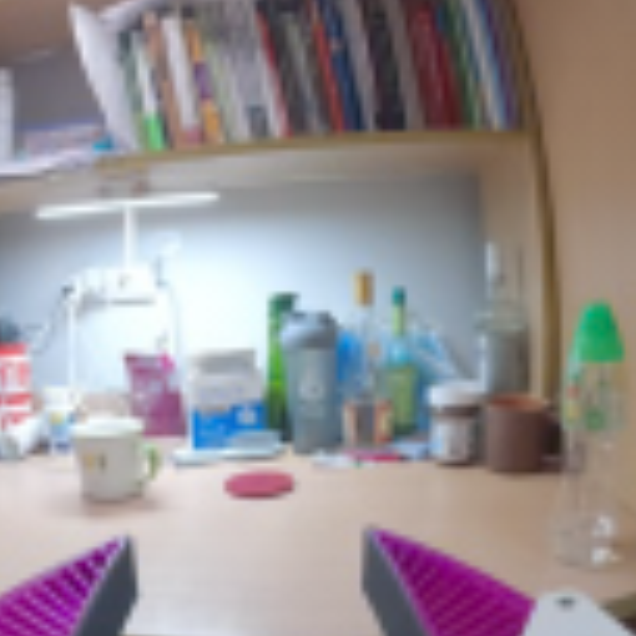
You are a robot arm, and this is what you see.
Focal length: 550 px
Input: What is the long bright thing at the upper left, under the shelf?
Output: It is a white desk lamp that is switched on.
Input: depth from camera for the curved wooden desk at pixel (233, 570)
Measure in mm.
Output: 463 mm
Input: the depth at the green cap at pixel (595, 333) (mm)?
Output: 420 mm
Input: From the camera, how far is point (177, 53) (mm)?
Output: 727 mm
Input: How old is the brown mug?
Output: The photo can't show how old the brown mug is.
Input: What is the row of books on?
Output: The upper shelf
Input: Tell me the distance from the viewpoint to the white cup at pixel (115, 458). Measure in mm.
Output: 628 mm
